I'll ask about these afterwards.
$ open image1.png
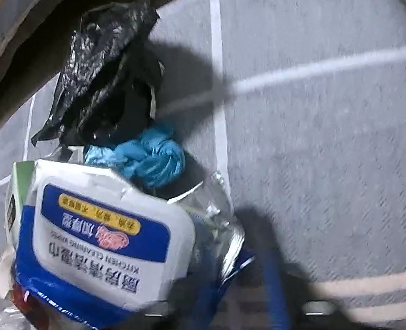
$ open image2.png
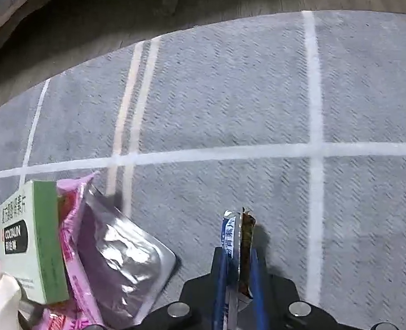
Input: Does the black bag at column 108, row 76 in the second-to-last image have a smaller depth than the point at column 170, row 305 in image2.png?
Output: No.
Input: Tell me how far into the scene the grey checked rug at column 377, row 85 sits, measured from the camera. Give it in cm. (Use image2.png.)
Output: 13.6
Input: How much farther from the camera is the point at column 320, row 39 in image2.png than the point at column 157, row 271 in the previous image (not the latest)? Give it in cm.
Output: 3.8
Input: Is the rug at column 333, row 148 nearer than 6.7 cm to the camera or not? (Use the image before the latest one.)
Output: No.
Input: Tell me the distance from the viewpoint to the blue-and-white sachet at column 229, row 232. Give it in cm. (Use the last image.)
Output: 12.0
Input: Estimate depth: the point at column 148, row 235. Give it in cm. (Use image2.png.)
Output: 15.6
